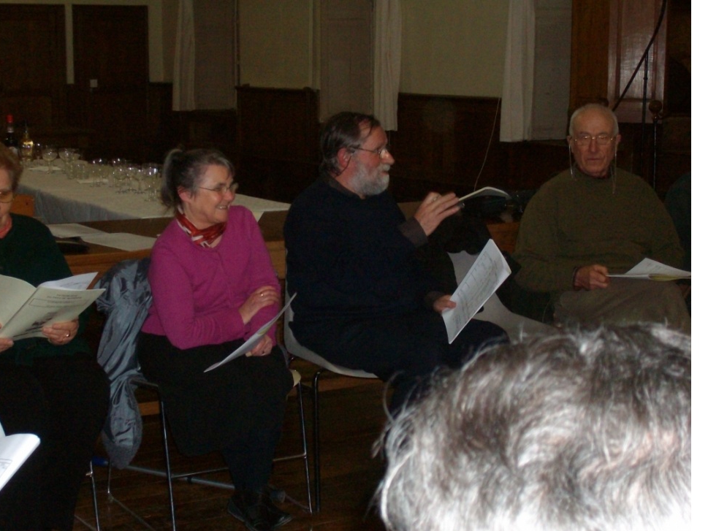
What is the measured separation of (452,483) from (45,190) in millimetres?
5367

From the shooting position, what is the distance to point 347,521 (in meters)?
3.05

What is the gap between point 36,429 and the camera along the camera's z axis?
2570 mm

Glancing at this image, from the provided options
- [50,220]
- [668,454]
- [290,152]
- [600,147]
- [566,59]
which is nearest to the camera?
[668,454]

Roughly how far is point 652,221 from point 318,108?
8.00 metres

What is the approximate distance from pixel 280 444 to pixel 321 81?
7778mm

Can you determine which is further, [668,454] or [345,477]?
[345,477]

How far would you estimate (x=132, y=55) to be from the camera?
14221 mm

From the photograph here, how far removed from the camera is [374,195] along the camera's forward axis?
3.36 meters

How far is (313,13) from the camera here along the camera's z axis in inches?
451

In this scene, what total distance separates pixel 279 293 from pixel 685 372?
2409 mm

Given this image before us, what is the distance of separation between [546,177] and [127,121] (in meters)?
7.55

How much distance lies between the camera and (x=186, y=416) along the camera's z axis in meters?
2.82

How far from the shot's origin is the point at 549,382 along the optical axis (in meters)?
0.72

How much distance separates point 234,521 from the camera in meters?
3.02

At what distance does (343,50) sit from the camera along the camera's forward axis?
432 inches

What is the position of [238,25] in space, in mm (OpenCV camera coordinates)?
(-1565, -3260, 13225)

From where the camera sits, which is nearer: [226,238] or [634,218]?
[226,238]

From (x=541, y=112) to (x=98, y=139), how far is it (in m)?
7.37

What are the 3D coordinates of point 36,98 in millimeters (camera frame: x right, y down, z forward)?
(-4411, -2318, 13521)

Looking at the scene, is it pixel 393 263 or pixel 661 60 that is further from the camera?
pixel 661 60

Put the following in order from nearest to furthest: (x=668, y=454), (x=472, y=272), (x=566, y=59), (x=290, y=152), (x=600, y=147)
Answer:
1. (x=668, y=454)
2. (x=472, y=272)
3. (x=600, y=147)
4. (x=566, y=59)
5. (x=290, y=152)

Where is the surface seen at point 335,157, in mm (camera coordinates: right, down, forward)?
(-63, -370, 3339)
